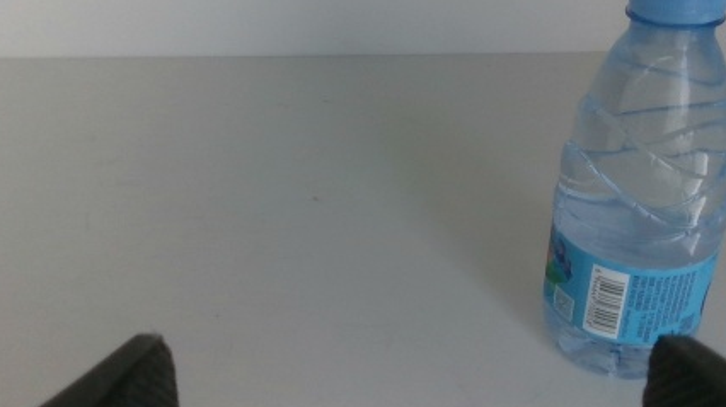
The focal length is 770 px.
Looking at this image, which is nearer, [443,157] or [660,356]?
[660,356]

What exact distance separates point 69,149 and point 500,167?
0.925 ft

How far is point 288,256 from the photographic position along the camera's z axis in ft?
1.322

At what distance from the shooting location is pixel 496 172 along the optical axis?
1.561ft

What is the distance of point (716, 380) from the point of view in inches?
3.84

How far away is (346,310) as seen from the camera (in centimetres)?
36.6

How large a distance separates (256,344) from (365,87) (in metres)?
0.291

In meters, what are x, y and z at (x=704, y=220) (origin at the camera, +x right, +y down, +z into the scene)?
(0.122, 0.006, 0.276)

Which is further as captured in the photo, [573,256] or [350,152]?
[350,152]

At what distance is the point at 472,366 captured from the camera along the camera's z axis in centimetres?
33.3

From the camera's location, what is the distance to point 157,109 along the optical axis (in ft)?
1.827

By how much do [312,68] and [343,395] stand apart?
35.9cm

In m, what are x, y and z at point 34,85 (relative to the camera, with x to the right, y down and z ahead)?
(-0.255, -0.091, 0.598)

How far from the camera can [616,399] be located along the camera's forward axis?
1.035 ft

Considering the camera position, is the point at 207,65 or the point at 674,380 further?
the point at 207,65

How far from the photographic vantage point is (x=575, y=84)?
585mm

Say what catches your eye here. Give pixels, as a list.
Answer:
- water bottle (646, 198)

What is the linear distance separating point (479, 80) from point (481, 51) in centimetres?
4.5
